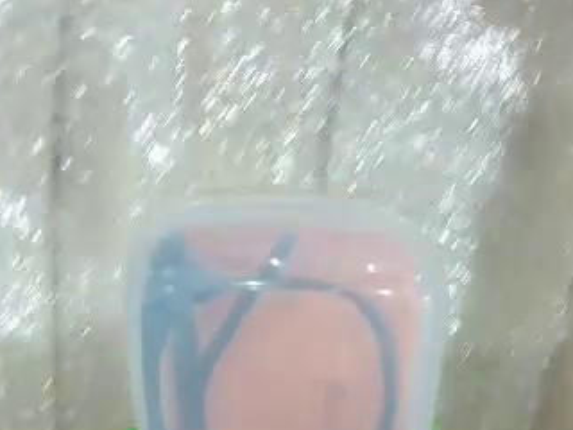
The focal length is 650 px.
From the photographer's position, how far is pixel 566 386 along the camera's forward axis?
25.3cm

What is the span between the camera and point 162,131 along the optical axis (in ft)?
0.719

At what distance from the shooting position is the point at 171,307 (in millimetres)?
116

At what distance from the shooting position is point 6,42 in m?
0.202

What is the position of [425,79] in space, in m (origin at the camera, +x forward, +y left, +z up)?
(0.222, -0.048, 0.049)

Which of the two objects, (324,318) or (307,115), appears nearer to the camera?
(324,318)

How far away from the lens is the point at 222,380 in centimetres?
11.6

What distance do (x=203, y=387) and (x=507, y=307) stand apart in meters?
0.173

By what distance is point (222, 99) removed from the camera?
0.218m

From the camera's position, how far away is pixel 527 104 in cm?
22.8

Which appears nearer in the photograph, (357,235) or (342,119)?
(357,235)

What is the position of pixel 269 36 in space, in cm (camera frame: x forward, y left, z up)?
(21.2, 0.6, 6.0)

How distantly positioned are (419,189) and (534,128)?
0.165ft

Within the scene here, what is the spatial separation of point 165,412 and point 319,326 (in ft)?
0.111

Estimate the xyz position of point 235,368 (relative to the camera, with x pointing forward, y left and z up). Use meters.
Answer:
(0.116, 0.010, -0.028)

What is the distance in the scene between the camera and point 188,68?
21.3cm

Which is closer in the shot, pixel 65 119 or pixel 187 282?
pixel 187 282

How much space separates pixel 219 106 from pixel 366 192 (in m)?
0.061

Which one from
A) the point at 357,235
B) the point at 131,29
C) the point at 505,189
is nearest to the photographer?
the point at 357,235

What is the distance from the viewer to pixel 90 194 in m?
0.224

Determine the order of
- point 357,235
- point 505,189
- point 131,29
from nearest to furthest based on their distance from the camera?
point 357,235 < point 131,29 < point 505,189

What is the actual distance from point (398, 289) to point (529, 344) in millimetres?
172

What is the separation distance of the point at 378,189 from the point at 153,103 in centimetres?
8.5
